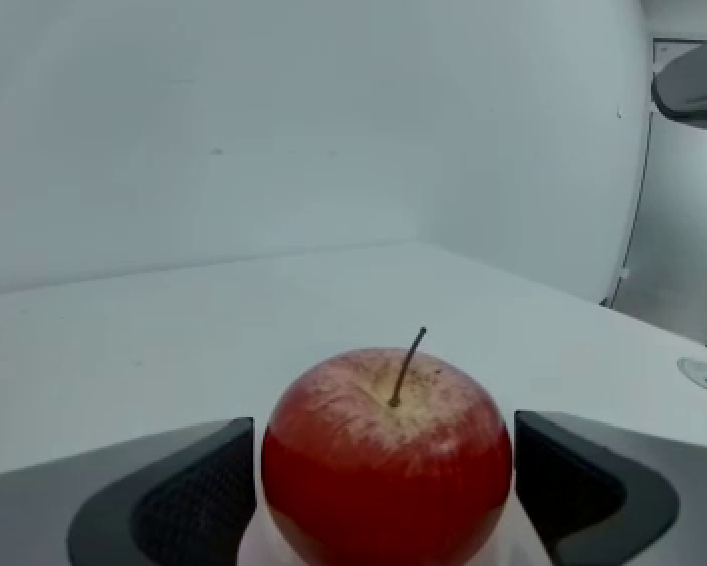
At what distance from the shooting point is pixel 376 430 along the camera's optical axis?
0.074 m

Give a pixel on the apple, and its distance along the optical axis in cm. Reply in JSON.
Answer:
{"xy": [388, 460], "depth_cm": 6.9}

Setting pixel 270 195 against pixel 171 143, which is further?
pixel 270 195

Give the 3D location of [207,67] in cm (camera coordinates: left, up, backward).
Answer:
(19.6, 27.5, -33.1)

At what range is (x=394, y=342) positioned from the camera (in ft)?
0.878

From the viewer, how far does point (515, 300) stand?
1.201 feet

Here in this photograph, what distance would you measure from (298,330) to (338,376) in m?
0.193

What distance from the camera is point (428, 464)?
0.068m

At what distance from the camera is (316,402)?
85 millimetres

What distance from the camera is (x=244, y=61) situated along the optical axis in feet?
1.147

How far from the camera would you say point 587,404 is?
7.25 inches

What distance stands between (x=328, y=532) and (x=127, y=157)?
434 millimetres

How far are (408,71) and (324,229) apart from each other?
13.01 inches

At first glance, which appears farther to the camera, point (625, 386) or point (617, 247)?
point (617, 247)

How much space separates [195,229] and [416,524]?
0.433m

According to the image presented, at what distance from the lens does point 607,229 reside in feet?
4.436

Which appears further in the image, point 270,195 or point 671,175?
point 671,175

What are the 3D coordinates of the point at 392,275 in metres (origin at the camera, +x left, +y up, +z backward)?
(-0.055, 0.010, -0.425)
